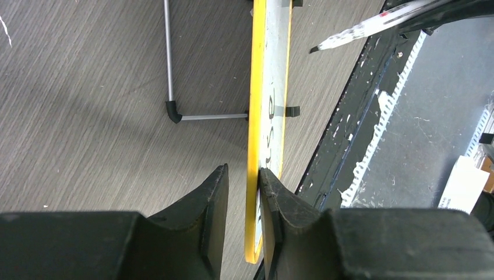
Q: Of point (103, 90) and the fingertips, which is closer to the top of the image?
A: Point (103, 90).
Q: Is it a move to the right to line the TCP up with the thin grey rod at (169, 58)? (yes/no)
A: No.
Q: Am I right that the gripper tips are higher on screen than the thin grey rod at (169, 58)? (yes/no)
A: No.
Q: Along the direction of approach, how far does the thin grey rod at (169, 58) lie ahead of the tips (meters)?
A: About 0.162 m.
